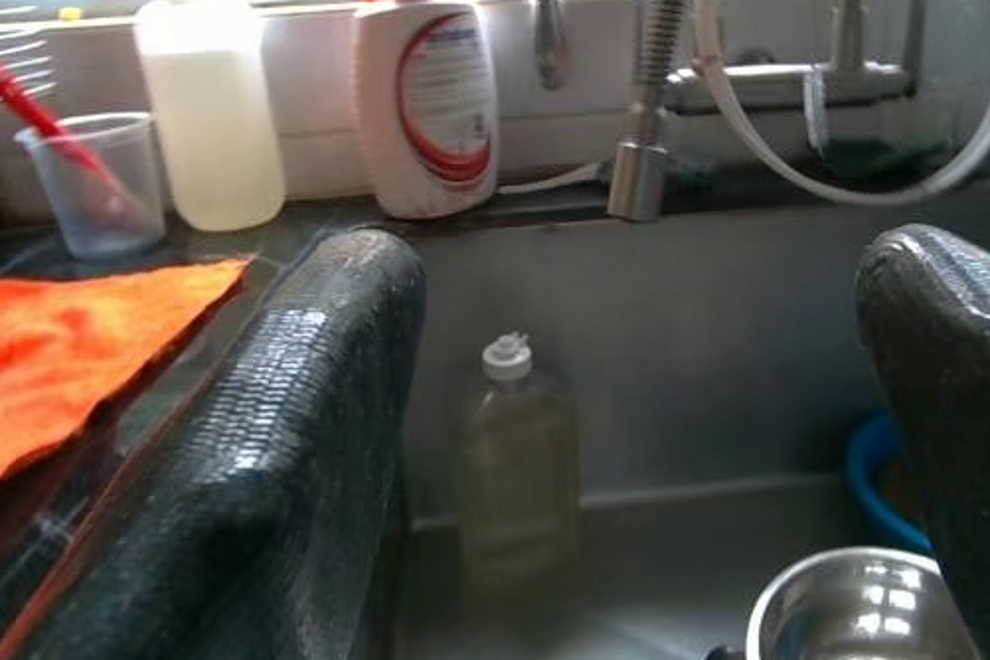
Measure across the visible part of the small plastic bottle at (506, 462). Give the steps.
Real size ≈ 7.2 cm
Endpoints: (463, 462), (576, 462)
Size in pixels = 576 - 463 = 113 px
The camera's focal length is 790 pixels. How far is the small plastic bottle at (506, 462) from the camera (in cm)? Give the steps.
Depth = focal length * real size / size in pixels = 790 * 7.2 / 113 = 50.3 cm
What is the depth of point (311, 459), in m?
0.061
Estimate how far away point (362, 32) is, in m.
0.454
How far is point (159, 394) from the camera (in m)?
0.310
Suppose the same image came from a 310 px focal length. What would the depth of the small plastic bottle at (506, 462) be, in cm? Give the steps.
Depth = focal length * real size / size in pixels = 310 * 7.2 / 113 = 19.8 cm
